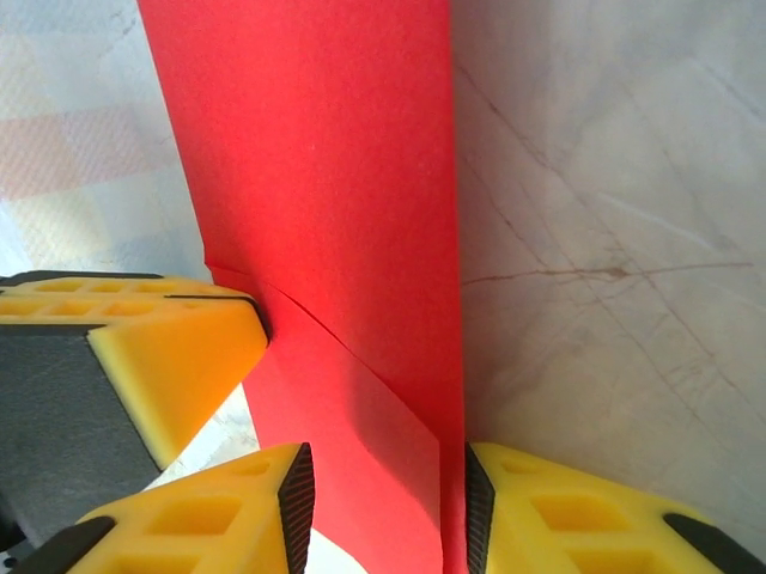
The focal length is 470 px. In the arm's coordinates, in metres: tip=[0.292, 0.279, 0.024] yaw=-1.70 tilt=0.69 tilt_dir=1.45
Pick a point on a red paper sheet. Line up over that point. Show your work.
Red paper sheet: at (309, 108)
Where the gripper would land: (407, 444)
Gap right in the picture: about -0.024 m
Gap up in the picture: about 0.065 m
Picture right, in the arm's axes = (cos(yaw), sin(yaw)) = (cos(-1.70), sin(-1.70)) = (-0.129, -0.992)
Picture up, in the arm's axes = (-sin(yaw), cos(yaw)) = (0.992, -0.129)
Move = gap right * picture right + gap up * picture up = -0.024 * (-0.129, -0.992) + 0.065 * (0.992, -0.129) = (0.068, 0.015) m
Goal = tip + move = (0.292, 0.279) + (0.068, 0.015) = (0.360, 0.294) m
Length of the move = sqrt(0.068^2 + 0.015^2) = 0.070 m
Lined up before moving (within 0.02 m)? 0.070 >= 0.02, so no
